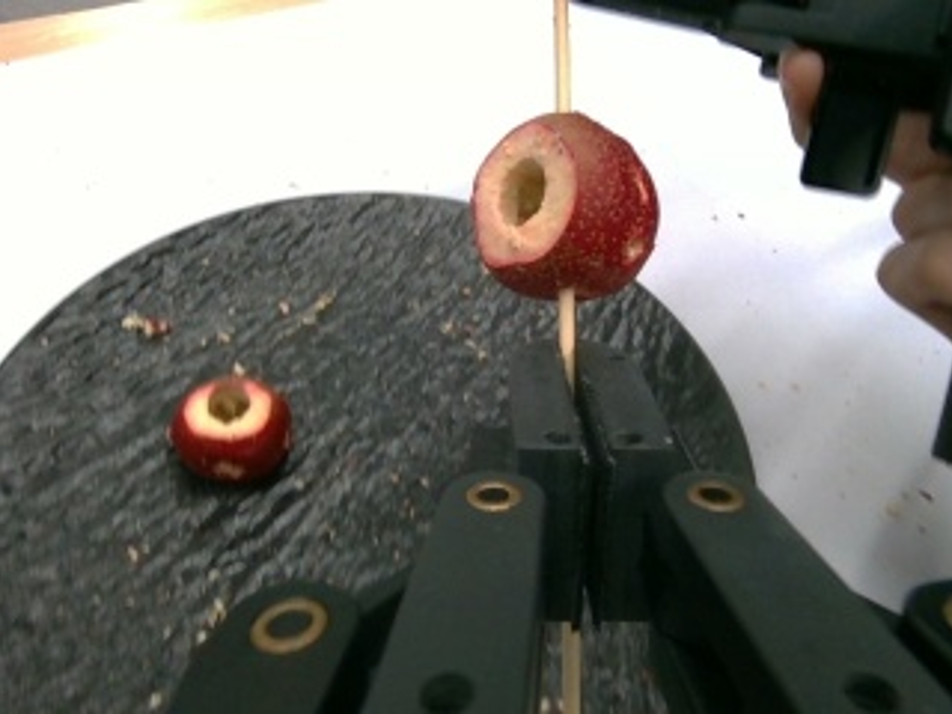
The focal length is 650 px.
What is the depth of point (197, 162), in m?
0.281
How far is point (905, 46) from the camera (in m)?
0.130
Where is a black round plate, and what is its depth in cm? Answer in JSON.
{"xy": [93, 554], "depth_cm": 15.0}
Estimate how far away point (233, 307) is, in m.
0.210
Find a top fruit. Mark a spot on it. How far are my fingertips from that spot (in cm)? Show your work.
Where the fingertips would meet: at (555, 400), depth ≈ 11.4 cm
Top fruit: at (563, 185), depth ≈ 8.1 cm
Ahead = object depth - fingertip depth = 8.1 - 11.4 = -3.3 cm
Right of the fingertips ≈ -0.2 cm
Down from the fingertips ≈ -2.9 cm
Straight-line distance = √(ahead² + right² + down²) = √((-3.3)² + (-0.2)² + (-2.9)²) = 4.4 cm
